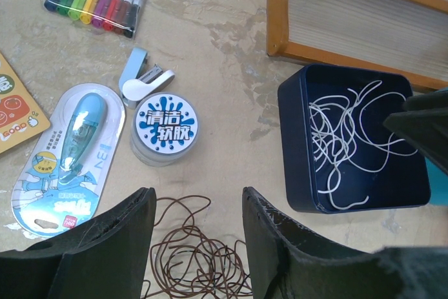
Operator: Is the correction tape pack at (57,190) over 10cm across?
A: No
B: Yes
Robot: A
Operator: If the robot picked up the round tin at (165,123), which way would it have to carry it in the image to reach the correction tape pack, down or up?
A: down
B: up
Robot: A
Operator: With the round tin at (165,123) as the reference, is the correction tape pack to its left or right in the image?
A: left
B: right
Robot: A
